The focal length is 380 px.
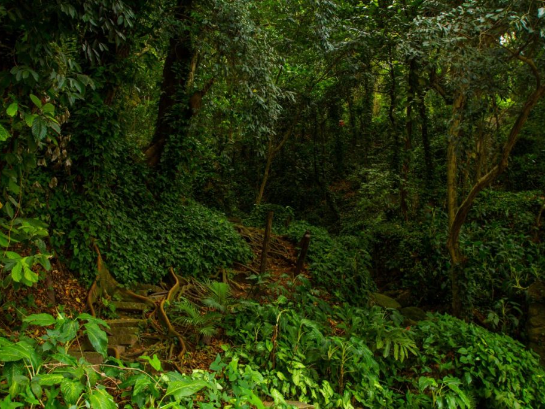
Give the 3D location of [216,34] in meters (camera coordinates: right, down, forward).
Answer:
(-0.87, -2.63, 5.87)

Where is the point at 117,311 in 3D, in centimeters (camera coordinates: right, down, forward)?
(-211, 146, 519)

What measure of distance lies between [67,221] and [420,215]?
7.92 meters

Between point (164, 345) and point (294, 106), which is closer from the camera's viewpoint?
point (164, 345)

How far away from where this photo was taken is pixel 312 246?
29.9 feet

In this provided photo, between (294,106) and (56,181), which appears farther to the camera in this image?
(294,106)

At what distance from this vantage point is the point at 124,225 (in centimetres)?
632

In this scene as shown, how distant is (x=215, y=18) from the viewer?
5.82m

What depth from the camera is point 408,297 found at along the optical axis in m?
7.54

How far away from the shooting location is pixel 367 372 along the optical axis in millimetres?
4009

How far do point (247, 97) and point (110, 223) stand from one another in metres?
2.94

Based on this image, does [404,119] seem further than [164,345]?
Yes

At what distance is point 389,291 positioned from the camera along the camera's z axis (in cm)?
806

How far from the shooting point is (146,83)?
8.90 meters

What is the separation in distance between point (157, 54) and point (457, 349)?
7.01 meters

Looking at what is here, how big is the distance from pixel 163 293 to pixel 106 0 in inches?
156

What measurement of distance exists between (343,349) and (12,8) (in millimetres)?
4255

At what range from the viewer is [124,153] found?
699 centimetres

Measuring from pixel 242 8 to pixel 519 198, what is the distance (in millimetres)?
7716

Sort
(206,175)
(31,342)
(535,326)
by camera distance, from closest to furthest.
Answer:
(31,342)
(535,326)
(206,175)

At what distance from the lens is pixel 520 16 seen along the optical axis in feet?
15.1

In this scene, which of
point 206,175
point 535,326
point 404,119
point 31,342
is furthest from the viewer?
point 404,119

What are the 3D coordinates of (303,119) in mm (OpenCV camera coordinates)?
(1234, -3367, 14975)
